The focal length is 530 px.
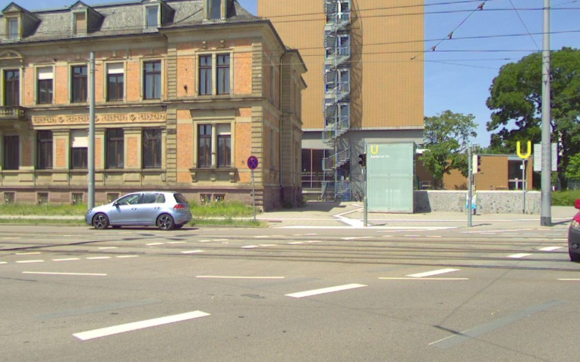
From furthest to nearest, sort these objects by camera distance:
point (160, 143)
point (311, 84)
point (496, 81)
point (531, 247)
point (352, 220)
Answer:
1. point (496, 81)
2. point (311, 84)
3. point (160, 143)
4. point (352, 220)
5. point (531, 247)

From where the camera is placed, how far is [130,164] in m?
33.2

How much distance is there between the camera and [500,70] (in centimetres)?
8105

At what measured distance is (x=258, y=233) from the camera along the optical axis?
17.9 metres

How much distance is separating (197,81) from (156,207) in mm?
14208

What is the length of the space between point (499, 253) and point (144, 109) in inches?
1006

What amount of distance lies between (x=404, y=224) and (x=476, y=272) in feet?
48.3

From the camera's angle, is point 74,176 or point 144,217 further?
point 74,176

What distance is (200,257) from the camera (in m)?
11.6

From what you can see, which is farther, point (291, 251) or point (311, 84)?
point (311, 84)

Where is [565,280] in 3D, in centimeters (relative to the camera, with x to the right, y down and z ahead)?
(427, 151, 886)

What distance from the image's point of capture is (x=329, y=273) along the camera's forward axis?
365 inches

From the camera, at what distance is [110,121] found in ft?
110

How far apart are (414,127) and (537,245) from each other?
145 ft

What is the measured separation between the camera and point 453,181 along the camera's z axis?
61.2 meters

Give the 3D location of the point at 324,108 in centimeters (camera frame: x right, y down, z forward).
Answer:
(362, -763, 5883)

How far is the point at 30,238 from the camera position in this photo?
1554 cm

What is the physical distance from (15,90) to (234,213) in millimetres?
19453

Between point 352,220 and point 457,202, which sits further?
point 457,202

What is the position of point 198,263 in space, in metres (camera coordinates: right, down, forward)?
(-1.81, 1.57, 10.33)

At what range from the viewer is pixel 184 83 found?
32.1m

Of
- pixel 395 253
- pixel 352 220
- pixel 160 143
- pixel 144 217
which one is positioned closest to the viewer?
pixel 395 253

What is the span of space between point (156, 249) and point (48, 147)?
2599cm
